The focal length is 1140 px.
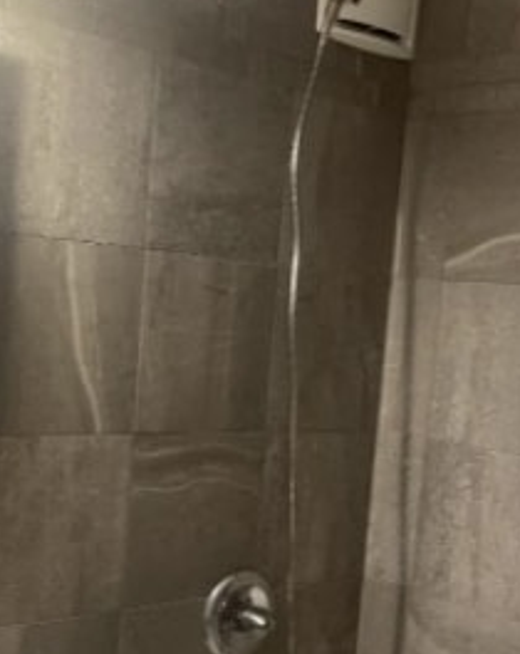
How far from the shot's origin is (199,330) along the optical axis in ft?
6.64

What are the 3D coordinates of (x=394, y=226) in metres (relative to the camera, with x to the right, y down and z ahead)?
(0.28, -0.20, 2.36)

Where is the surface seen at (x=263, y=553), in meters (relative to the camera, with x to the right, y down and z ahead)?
(0.01, 0.44, 2.18)

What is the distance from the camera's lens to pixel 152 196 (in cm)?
195

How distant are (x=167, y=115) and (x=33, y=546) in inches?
29.6

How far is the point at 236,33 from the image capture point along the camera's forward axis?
2.05 metres

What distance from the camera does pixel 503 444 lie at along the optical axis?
2.16m

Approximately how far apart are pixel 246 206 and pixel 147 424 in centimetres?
44

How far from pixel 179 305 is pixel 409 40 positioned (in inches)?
29.8

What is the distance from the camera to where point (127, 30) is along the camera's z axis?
6.24 ft

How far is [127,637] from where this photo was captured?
6.50 ft

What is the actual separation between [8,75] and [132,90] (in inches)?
8.9

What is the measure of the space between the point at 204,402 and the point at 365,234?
52cm

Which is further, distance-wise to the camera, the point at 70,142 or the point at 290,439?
the point at 290,439

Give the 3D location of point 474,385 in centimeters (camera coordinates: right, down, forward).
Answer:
(42, 11, 221)

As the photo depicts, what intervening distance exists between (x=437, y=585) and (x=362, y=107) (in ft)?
3.16

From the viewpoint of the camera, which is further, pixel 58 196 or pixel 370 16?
pixel 370 16

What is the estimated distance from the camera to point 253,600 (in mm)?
2128

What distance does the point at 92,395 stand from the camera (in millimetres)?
1894

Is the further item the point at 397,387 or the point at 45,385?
the point at 397,387

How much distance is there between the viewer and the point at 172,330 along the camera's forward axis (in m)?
1.99
